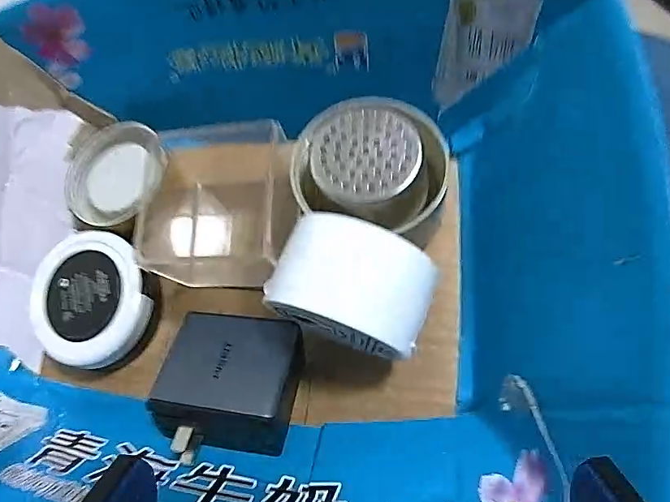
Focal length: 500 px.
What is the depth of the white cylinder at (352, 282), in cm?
17.7
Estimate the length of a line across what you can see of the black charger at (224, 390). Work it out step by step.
Actual size ≈ 5.4 cm
Edge pixels: (218, 447), (232, 316)
Size in the image = √((232 − 218)² + (447 − 316)²) = 132 px
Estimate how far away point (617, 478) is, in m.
0.091
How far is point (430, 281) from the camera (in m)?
0.172
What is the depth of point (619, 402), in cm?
14.3
